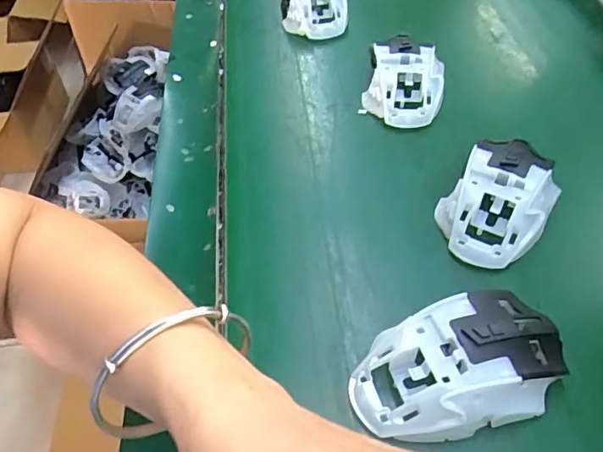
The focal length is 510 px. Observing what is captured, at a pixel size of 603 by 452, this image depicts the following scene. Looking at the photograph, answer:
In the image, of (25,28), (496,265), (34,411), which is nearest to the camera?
(496,265)

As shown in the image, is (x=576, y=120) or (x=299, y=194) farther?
(x=576, y=120)

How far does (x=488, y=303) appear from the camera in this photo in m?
0.286

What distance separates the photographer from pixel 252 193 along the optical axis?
0.398 m

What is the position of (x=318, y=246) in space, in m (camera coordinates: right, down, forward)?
(0.012, 0.014, 0.355)

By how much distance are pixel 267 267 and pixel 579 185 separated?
0.709 meters

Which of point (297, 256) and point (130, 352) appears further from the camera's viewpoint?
point (297, 256)

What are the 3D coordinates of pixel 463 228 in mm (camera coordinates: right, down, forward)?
(108, 2, 342)

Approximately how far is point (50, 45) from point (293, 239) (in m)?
1.730

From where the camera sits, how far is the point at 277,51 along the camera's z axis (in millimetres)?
517

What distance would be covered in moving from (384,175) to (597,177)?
603 mm

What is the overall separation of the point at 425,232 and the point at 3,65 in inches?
61.41

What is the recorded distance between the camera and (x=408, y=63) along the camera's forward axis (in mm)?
434

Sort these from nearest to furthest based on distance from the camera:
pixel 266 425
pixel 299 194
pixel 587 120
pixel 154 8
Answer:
pixel 266 425, pixel 299 194, pixel 587 120, pixel 154 8

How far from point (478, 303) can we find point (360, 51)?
1.004ft

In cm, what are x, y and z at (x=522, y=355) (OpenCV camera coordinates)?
(11.5, 6.7, 26.6)

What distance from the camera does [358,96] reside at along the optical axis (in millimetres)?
459

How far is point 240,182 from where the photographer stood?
0.412 m

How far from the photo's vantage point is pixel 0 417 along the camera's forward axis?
3.416ft

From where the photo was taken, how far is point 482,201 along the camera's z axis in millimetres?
341

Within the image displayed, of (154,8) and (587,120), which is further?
(154,8)

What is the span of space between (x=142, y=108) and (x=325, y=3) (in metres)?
0.445

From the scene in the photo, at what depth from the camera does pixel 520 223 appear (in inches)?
13.07
